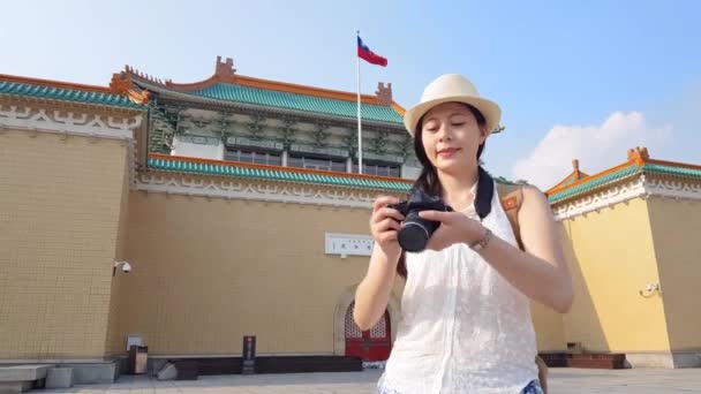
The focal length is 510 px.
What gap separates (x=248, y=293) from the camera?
11281 millimetres

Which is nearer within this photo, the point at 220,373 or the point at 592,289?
the point at 220,373

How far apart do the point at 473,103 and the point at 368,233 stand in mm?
11219

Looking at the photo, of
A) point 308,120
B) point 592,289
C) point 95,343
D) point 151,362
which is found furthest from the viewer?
point 308,120

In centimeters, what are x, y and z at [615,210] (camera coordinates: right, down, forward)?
(634, 32, 1224)

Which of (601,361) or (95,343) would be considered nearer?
(95,343)

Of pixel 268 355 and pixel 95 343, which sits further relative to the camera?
pixel 268 355

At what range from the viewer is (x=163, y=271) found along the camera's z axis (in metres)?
10.9

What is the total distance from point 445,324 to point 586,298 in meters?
13.2

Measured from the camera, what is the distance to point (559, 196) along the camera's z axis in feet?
45.8

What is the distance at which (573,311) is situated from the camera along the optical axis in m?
13.3

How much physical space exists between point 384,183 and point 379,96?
25.7ft

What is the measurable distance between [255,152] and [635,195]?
1076 centimetres

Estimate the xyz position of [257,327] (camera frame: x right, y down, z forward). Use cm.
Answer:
(-202, 284, 1111)

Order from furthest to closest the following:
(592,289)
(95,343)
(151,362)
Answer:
(592,289) → (151,362) → (95,343)

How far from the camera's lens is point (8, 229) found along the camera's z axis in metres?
8.02

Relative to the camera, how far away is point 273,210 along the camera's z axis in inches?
470

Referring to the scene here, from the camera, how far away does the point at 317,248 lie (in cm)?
1205

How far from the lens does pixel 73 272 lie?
8.15 metres

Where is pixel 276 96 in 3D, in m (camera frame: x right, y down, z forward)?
(-2.68, -3.63, 18.39)

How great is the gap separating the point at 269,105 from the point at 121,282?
7832 mm

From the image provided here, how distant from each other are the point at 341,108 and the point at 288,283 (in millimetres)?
8748

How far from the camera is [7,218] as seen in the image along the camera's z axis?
26.5 feet
